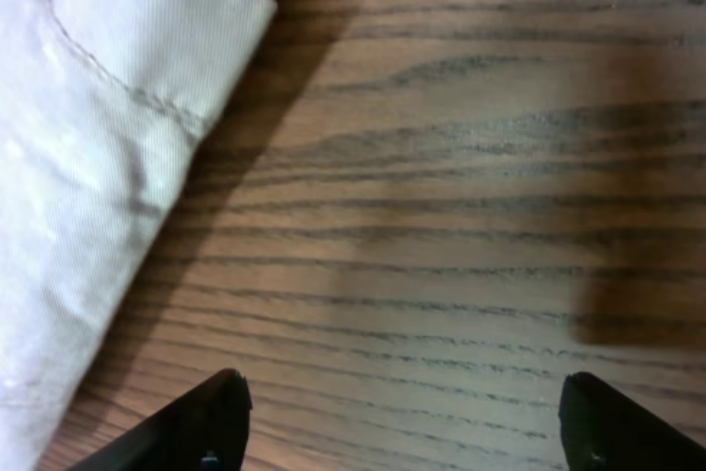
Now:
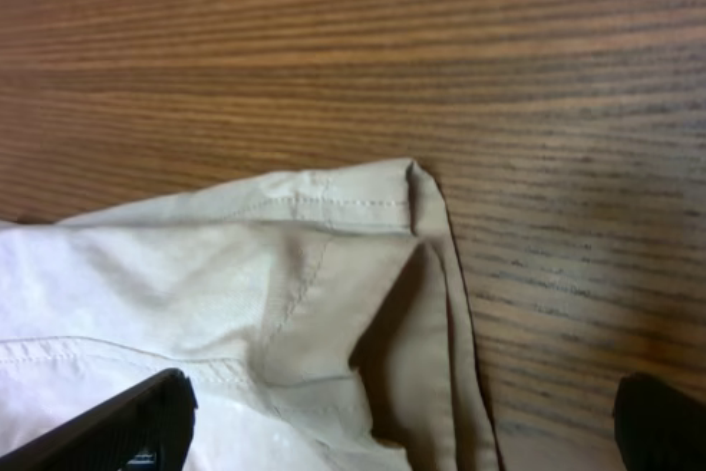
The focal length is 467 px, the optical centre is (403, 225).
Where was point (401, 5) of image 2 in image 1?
out of view
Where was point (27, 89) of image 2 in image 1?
out of view
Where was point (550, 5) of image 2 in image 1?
out of view
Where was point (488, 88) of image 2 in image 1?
out of view
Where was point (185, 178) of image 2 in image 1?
out of view
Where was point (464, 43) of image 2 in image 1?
out of view
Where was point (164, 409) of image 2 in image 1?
on the gripper
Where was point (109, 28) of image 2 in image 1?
out of view
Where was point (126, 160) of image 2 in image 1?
out of view
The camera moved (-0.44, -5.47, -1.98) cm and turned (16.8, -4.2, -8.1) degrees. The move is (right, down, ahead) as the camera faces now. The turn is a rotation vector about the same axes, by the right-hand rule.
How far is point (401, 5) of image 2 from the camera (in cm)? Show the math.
Same point in image 1: out of view, so can't triangulate
Depth by eye ≈ 14.5 cm
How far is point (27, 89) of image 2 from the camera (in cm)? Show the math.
Same point in image 1: out of view, so can't triangulate
Depth by eye ≈ 22.9 cm
